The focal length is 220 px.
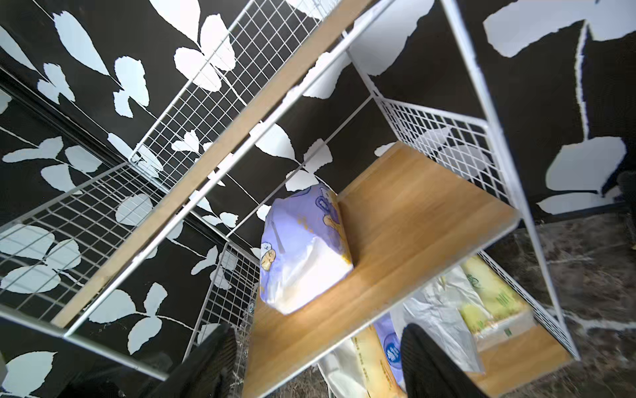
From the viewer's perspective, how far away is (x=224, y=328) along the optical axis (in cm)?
8.4

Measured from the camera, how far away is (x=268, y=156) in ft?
1.60

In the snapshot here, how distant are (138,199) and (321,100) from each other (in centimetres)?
66.7

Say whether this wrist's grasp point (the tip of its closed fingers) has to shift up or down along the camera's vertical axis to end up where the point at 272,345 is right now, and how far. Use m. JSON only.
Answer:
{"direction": "down", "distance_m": 0.093}

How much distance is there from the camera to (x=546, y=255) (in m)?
0.33

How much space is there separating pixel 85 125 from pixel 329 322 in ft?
2.69

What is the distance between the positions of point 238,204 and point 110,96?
36.3 cm

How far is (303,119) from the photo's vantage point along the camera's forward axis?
0.40 m

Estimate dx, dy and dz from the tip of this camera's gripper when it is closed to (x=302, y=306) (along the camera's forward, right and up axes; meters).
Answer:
(0.148, -0.014, -0.053)

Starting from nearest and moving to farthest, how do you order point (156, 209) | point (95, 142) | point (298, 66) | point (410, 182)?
1. point (298, 66)
2. point (156, 209)
3. point (410, 182)
4. point (95, 142)

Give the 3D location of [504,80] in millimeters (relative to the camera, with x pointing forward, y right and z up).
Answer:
(272, 233, 141)

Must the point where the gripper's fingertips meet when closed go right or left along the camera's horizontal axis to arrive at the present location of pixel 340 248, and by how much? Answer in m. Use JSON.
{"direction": "right", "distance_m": 0.024}

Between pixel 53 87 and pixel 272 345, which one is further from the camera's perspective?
pixel 53 87

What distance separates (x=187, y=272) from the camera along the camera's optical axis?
740mm

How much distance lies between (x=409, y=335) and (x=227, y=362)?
6.9cm

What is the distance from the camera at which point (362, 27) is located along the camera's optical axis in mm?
93

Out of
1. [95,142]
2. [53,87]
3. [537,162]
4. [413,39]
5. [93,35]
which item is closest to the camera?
[413,39]

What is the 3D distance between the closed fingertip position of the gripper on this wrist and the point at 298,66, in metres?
0.11

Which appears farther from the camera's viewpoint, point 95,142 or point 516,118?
point 95,142

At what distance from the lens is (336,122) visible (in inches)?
15.11

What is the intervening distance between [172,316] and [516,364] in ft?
2.67

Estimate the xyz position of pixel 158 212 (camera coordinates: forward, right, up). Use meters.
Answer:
(0.131, -0.092, -0.004)

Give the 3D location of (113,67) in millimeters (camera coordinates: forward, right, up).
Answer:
(440, -399, 254)

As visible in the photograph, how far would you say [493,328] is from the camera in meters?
0.28

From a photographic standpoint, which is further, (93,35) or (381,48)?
(93,35)

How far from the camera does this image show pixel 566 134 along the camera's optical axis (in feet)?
0.95

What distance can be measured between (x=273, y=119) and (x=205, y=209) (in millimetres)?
712
